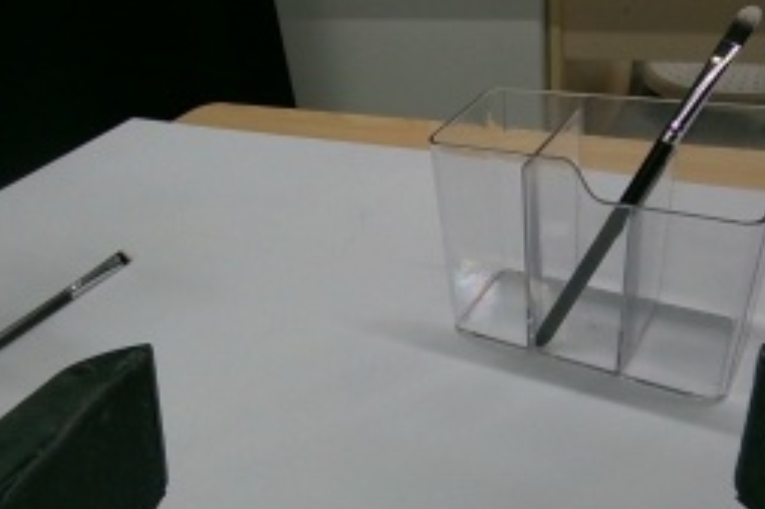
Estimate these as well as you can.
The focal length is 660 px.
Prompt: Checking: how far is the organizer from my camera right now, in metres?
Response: 0.26

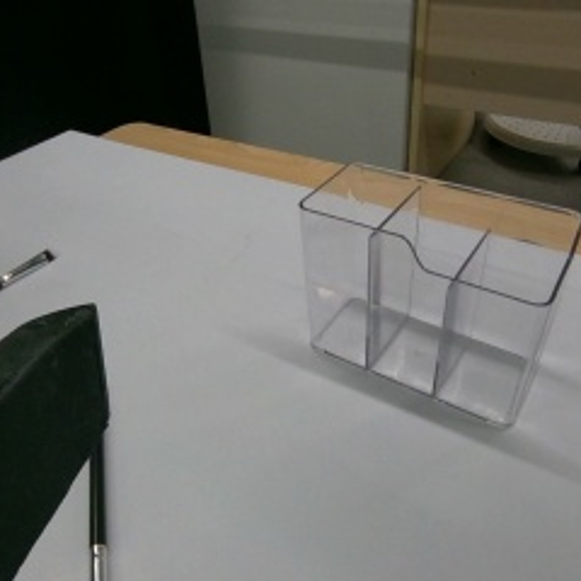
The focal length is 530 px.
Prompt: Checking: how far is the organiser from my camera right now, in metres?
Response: 0.27

